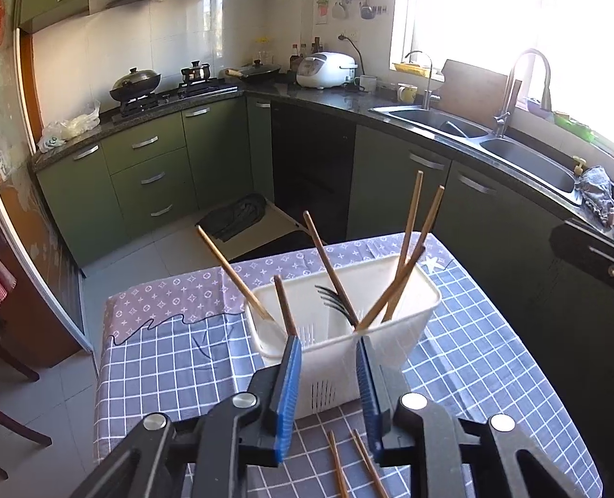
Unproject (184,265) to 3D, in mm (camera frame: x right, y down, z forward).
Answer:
(-674, 83, 1517)

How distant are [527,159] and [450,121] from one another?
14.17 inches

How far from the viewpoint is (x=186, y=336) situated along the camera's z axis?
0.360 meters

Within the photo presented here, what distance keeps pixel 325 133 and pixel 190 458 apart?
1232 mm

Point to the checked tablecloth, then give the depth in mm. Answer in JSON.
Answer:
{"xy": [473, 367], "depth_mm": 312}

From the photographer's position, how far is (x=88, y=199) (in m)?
1.244

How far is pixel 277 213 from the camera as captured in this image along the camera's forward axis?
1.903m

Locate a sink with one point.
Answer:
[526, 167]

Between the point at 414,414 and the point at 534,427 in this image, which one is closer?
the point at 414,414

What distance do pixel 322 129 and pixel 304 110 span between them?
14.3 cm

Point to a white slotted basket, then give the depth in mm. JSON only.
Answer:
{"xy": [332, 371], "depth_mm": 210}

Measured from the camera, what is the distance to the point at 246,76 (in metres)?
1.558

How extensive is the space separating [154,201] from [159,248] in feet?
0.948

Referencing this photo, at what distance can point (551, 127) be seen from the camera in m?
0.816

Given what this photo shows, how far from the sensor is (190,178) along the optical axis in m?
1.619

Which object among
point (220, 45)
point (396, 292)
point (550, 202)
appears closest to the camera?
point (396, 292)

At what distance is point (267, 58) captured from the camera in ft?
5.900

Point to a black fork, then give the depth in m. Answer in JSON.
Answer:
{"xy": [335, 298], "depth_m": 0.231}

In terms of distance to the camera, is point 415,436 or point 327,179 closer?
point 415,436

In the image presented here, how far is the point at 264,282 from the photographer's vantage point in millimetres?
435

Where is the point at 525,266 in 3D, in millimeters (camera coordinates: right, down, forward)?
(619, 38, 668)
